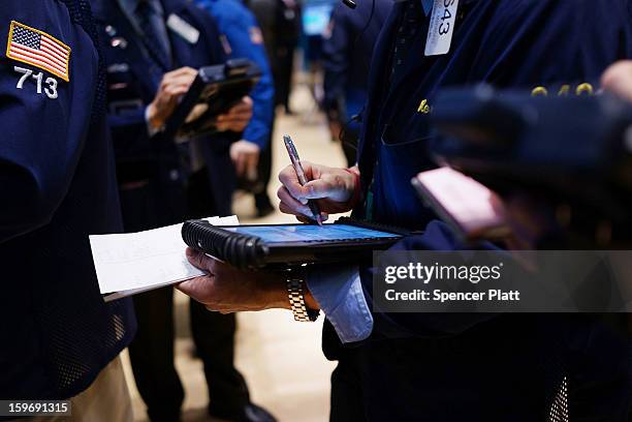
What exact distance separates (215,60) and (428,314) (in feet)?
5.60

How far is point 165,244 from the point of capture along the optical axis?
1095 millimetres

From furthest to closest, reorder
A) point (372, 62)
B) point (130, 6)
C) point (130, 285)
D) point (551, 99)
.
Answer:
1. point (130, 6)
2. point (372, 62)
3. point (130, 285)
4. point (551, 99)

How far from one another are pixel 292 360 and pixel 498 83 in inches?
86.8

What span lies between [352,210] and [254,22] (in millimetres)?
2063

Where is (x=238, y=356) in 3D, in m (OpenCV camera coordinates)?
(-0.35, 0.66, 2.93)

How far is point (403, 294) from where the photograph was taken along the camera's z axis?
0.89m

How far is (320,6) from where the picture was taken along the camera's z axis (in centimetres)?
784

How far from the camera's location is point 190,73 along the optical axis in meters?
1.98

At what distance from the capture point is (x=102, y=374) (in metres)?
1.32

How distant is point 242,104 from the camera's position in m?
2.24

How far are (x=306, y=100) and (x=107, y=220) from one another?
8.67m

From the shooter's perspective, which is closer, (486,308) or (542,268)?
(542,268)

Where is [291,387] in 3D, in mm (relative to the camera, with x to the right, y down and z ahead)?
(-100, 722, 2656)

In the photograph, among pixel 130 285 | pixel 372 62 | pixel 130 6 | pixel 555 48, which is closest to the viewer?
pixel 555 48

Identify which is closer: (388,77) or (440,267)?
(440,267)

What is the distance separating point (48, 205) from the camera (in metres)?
0.99

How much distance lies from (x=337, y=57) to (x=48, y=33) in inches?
117

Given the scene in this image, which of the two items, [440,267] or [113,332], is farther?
[113,332]

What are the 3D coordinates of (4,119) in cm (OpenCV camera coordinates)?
(-44, -13, 92)

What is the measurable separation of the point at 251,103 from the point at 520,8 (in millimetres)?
1547

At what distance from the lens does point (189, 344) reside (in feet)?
10.1

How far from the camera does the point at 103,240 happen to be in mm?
1075
